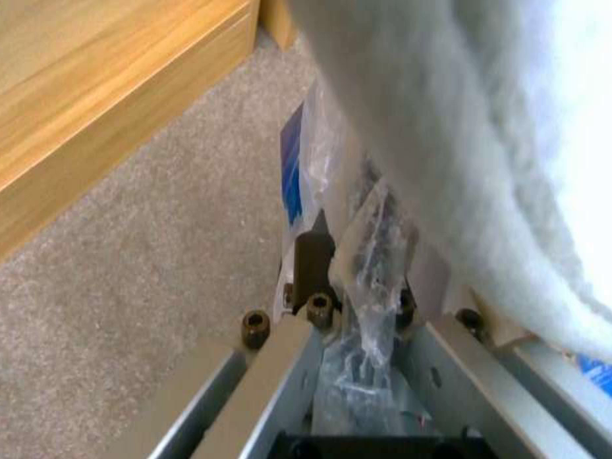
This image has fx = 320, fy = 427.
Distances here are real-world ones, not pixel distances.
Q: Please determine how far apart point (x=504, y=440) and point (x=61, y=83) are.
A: 16.5 in
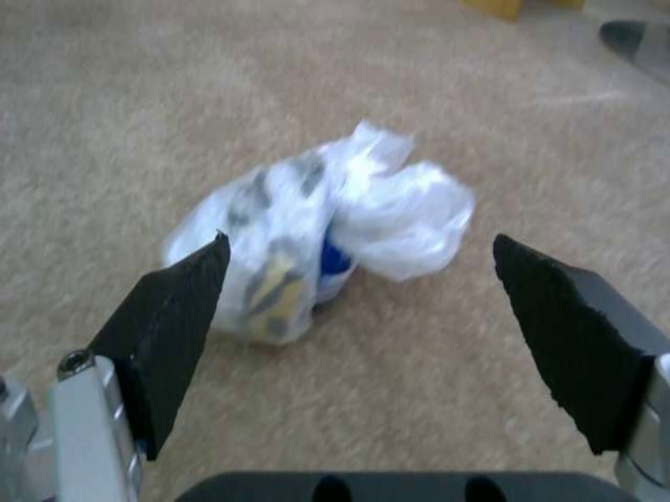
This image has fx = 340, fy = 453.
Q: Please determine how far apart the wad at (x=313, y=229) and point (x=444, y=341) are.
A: 4.0 in
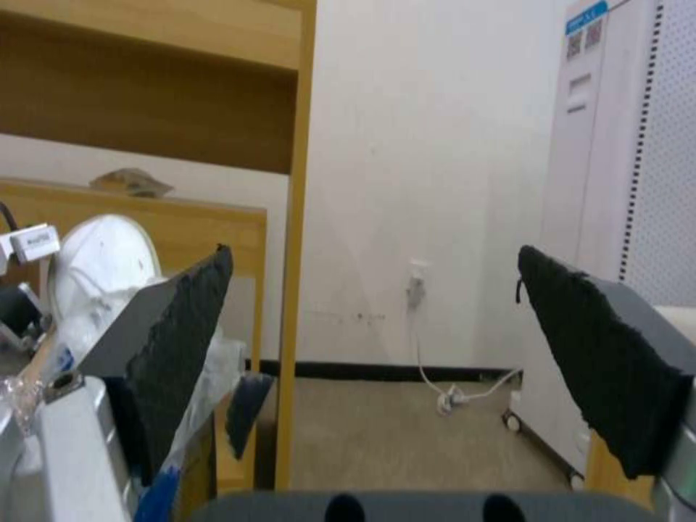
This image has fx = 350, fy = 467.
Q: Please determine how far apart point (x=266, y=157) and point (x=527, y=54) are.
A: 47.1 in
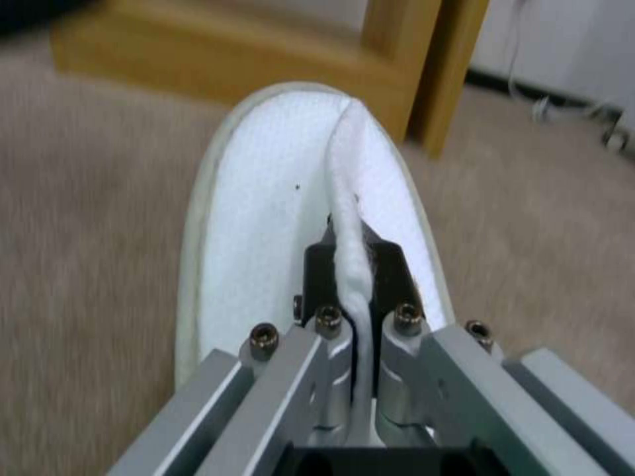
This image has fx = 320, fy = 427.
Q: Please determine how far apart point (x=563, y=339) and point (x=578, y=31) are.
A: 52.4 in
